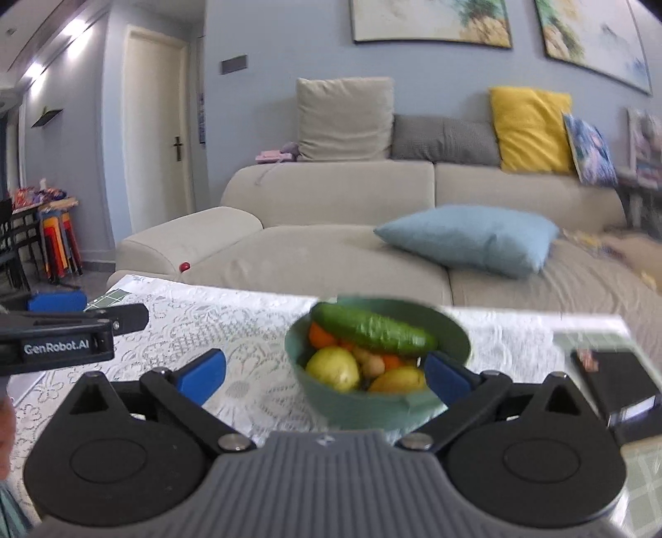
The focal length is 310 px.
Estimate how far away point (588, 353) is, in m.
0.34
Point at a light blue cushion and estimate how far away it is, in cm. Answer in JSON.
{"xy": [468, 238], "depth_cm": 67.6}
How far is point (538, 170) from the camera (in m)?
1.05
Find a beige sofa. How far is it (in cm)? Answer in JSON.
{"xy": [331, 186], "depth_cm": 129.1}
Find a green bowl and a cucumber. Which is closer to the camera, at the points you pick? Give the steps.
Green bowl: at (352, 408), depth ≈ 24.7 cm
Cucumber: at (372, 331), depth ≈ 32.7 cm
Depths: 24.7 < 32.7
Answer: green bowl
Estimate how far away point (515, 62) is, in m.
1.01
